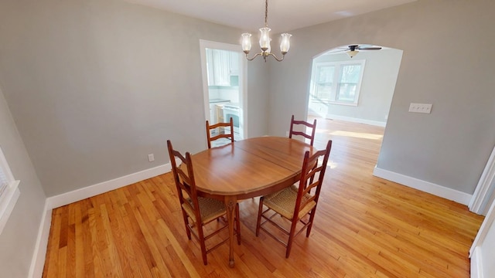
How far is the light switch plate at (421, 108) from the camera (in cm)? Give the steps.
Edges: (408, 107), (431, 108)
True span ≈ 29.9 cm
Apparent span = sqrt((431 - 408)^2 + (108 - 107)^2) = 23 px
Focal length ≈ 180 px
Distance from the camera = focal length * true span / apparent span = 180 * 29.9 / 23 = 234.0 cm
